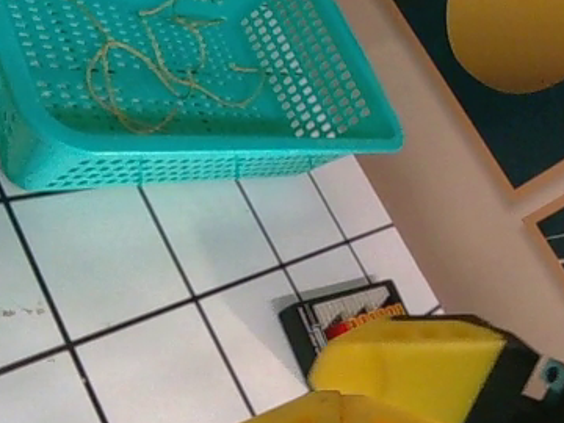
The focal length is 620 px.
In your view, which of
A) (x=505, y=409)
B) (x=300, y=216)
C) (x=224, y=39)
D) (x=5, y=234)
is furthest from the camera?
(x=224, y=39)

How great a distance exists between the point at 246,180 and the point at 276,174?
0.030 metres

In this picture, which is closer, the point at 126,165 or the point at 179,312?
the point at 126,165

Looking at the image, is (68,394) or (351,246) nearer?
(68,394)

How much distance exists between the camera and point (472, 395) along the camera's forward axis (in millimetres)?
198

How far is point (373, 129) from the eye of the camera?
559 mm

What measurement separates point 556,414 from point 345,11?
25.04 inches

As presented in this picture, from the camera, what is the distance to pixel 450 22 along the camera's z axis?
0.669 meters

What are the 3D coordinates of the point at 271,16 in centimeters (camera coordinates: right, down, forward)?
(-1.0, -19.8, 62.7)

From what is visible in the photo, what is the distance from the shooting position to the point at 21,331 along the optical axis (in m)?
0.360

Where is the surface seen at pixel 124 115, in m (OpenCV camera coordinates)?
(-0.121, -0.075, 0.488)

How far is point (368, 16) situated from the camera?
730mm

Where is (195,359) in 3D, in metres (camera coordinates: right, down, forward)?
(-0.058, 0.099, 0.424)

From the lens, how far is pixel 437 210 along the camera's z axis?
0.711 meters

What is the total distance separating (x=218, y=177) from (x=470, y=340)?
339 mm

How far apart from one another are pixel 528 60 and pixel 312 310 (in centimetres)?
35.5

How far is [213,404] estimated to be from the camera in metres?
0.415

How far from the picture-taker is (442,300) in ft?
2.372

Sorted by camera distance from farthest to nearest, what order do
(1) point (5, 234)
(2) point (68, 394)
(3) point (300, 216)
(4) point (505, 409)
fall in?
(3) point (300, 216), (1) point (5, 234), (2) point (68, 394), (4) point (505, 409)

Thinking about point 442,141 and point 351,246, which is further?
point 442,141

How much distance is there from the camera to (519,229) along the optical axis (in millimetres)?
656

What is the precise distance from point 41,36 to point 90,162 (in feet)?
0.544

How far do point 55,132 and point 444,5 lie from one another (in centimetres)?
50.1
